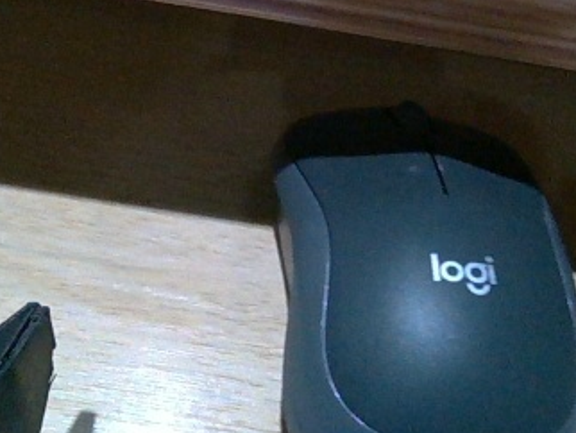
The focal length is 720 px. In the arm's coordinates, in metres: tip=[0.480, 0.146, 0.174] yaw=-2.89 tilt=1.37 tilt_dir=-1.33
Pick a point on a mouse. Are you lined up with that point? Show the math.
Mouse: pixel (430, 333)
Spot straight below the gripper: (309, 417)
Gap right in the image ≈ 0.019 m
Gap up in the image ≈ 0.011 m
Image right, in the arm's axes = (cos(yaw), sin(yaw)) = (cos(-2.89), sin(-2.89)) = (-0.969, -0.249)
Image up, in the arm's axes = (-sin(yaw), cos(yaw)) = (0.249, -0.969)
Move = gap right × image right + gap up × image up = 0.019 × (-0.969, -0.249) + 0.011 × (0.249, -0.969) = (-0.016, -0.015) m
New position = tip + move = (0.480, 0.146) + (-0.016, -0.015) = (0.464, 0.131) m
Length of the move = √((-0.016)² + (-0.015)²) = 0.022 m
Lined up (within 0.02 m)? 0.022 ≥ 0.02, so no
